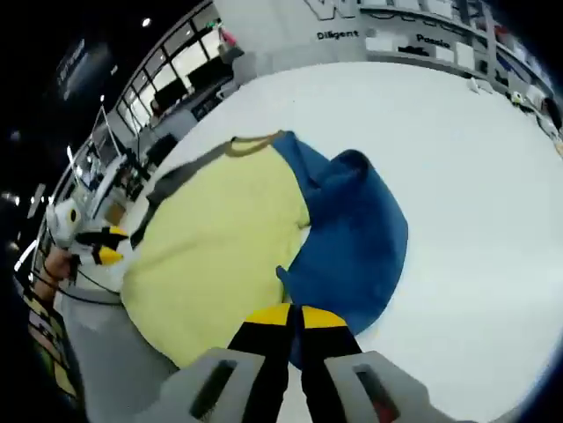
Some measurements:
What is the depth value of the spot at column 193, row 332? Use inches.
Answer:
6.6 in
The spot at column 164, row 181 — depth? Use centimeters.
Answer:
36.3 cm
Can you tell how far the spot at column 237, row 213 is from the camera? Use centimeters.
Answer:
24.9 cm
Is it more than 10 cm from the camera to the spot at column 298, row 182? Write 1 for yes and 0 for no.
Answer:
1
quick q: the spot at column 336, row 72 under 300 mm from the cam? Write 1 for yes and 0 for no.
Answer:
0
